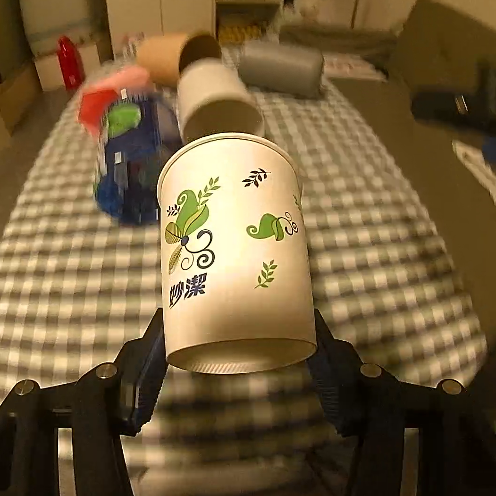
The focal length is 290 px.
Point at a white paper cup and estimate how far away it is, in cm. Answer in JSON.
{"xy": [236, 273], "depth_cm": 8.6}
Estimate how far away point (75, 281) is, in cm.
18.2
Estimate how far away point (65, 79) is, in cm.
144.3
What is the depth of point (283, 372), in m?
0.15
